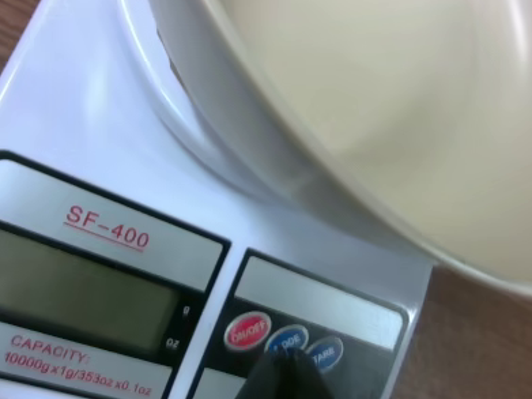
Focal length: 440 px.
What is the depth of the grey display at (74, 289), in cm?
11.8
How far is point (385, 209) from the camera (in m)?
0.060
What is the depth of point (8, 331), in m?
0.114
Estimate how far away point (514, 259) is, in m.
0.096
